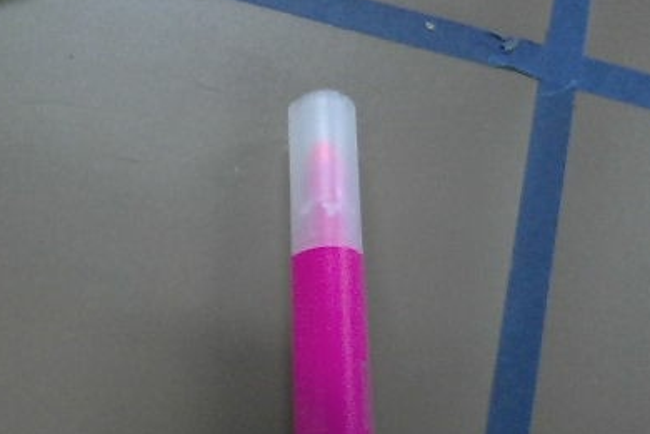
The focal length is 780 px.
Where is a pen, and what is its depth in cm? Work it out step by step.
Position in the image: (332, 391)
Endpoints: (294, 367), (367, 364)
Size in the image = √((367 - 294)² + (367 - 364)²) = 73 px
Real size ≈ 1.5 cm
Depth = focal length · real size / size in the image = 780 · 1.5 / 73 = 16.0 cm
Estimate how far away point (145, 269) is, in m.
0.18
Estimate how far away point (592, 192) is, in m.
0.19
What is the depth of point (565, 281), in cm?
18.6
